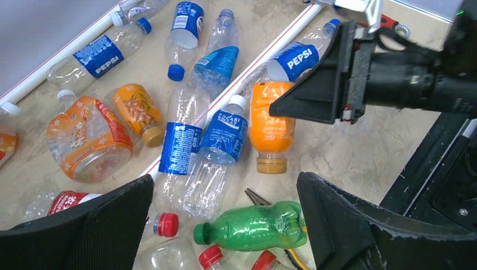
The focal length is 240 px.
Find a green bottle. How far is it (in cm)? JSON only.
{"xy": [253, 228], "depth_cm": 32.3}
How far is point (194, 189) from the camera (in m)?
0.345
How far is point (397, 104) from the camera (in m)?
0.239
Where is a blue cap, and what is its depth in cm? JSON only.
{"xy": [176, 72], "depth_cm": 45.7}
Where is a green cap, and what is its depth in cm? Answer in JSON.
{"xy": [201, 230], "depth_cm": 35.9}
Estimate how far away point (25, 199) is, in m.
0.444
